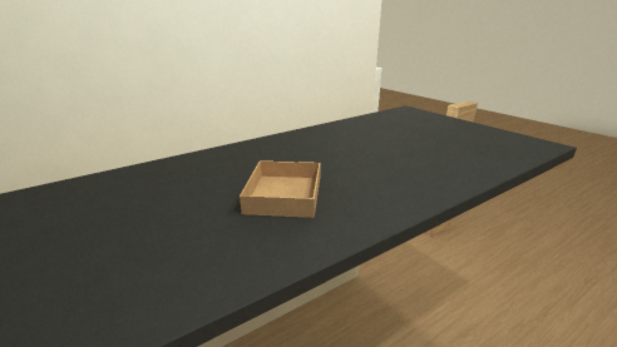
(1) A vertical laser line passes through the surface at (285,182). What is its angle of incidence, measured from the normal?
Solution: 2°.
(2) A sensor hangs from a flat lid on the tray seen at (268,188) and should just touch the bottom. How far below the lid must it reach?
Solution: 1.3 in.
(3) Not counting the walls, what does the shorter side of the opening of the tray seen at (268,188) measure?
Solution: 4.8 in.
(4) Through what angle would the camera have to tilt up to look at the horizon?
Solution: 25°.
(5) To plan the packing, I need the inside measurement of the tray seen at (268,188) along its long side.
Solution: 5.9 in.
